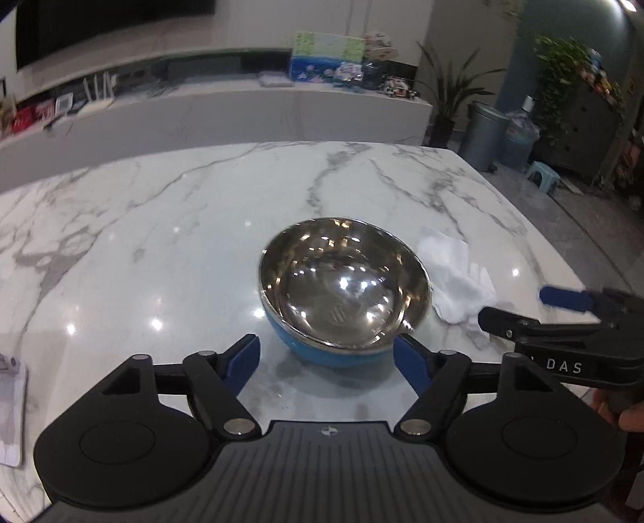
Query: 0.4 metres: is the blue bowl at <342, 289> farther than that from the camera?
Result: No
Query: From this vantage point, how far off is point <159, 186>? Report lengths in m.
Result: That's 0.381 metres.
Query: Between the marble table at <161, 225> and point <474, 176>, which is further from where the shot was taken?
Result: My answer is point <474, 176>.
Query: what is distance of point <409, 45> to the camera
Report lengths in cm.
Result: It's 134.3 centimetres away.
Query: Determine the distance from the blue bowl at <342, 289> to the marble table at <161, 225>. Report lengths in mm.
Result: I get 241 millimetres.
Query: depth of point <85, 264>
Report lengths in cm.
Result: Close to 26.3 centimetres.
